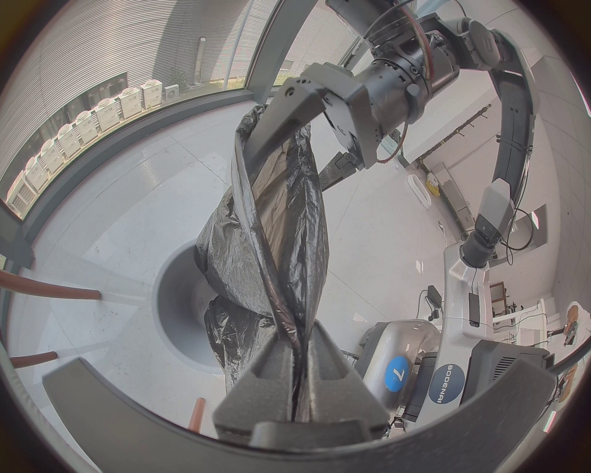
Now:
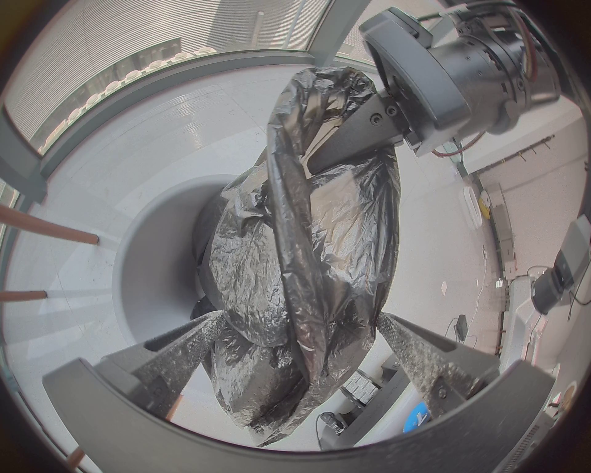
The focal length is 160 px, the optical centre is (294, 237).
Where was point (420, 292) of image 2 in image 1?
[380, 277]
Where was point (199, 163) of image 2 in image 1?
[173, 216]
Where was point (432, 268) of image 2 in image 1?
[387, 255]
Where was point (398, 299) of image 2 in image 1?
[359, 288]
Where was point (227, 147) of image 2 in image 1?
[192, 198]
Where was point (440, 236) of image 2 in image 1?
[389, 226]
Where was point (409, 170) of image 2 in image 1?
[349, 179]
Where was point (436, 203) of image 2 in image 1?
[380, 200]
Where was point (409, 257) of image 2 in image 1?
[362, 252]
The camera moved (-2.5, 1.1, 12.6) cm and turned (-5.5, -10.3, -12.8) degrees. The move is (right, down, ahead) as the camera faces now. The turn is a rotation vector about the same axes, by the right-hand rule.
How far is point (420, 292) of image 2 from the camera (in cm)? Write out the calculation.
Same point in image 1: (380, 277)
Lens distortion: too large to triangulate
Estimated depth ≈ 55.9 cm
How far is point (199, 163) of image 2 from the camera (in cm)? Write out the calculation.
Same point in image 1: (173, 216)
Lens distortion: too large to triangulate
Estimated depth ≈ 38.3 cm
